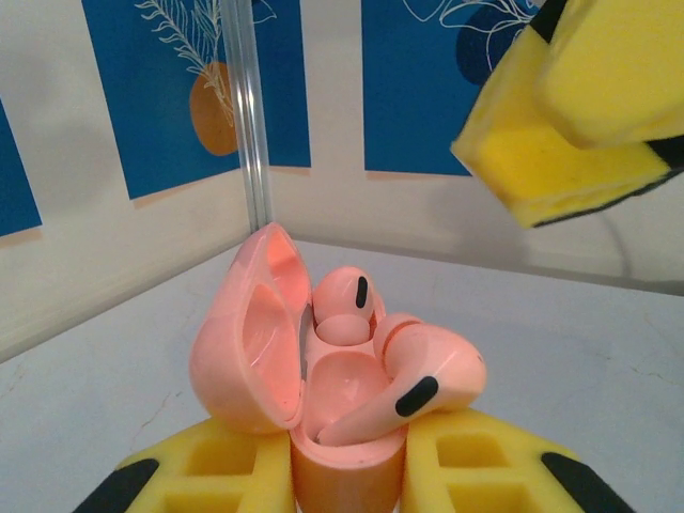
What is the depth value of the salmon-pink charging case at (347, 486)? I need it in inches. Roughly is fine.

3 in.

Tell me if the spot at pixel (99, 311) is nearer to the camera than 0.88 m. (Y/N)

Y.

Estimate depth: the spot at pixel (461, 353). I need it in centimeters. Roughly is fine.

7 cm.

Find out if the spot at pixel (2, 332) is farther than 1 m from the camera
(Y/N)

N.

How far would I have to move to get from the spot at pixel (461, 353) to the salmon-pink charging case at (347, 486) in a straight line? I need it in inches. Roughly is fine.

1 in.

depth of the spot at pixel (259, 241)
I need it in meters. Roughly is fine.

0.09 m.

